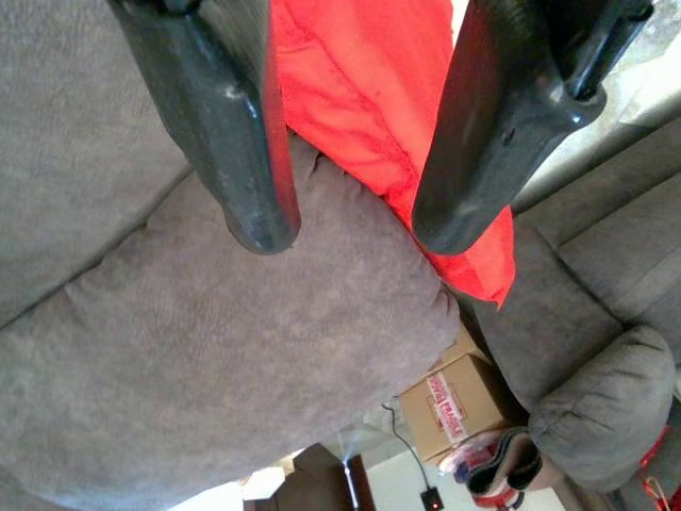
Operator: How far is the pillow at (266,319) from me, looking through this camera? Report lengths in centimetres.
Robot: around 31.5 centimetres
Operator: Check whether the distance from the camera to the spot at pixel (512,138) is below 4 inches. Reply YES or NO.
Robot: YES
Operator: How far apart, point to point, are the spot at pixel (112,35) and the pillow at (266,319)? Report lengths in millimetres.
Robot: around 215 millimetres
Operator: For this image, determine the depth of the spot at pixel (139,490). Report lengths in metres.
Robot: around 0.410 metres
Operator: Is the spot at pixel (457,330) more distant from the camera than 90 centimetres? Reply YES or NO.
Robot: NO
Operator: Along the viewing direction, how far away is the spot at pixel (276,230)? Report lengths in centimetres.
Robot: around 8.9 centimetres
